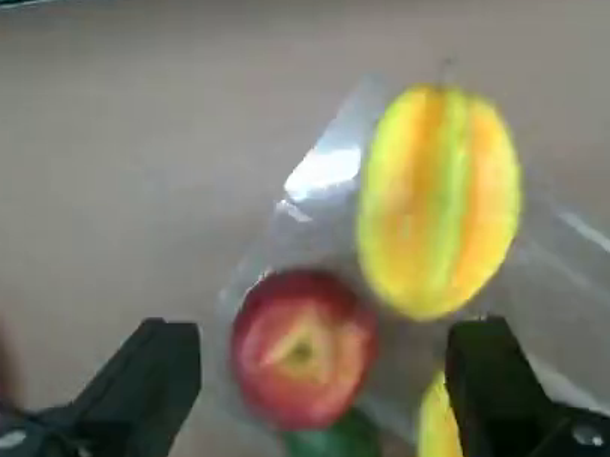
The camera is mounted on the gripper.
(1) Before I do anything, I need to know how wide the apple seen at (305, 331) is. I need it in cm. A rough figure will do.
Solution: 7
